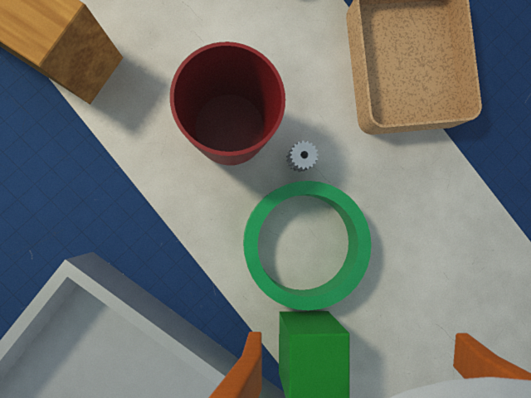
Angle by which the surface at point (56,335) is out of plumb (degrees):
90°
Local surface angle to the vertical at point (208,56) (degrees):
2°
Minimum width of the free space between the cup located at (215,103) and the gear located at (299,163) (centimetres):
2 centimetres
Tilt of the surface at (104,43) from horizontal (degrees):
90°
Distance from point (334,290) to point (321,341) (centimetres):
5 centimetres
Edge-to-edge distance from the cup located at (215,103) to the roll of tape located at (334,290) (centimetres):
3 centimetres
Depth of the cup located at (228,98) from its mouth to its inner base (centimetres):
8 centimetres
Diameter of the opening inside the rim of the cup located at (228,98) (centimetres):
6 centimetres
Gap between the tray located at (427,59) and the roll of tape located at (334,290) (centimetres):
6 centimetres
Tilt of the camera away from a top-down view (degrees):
5°
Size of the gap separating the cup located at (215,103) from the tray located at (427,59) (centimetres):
8 centimetres
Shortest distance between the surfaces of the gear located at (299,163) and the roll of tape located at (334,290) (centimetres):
1 centimetre
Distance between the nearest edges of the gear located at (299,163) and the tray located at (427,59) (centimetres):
5 centimetres
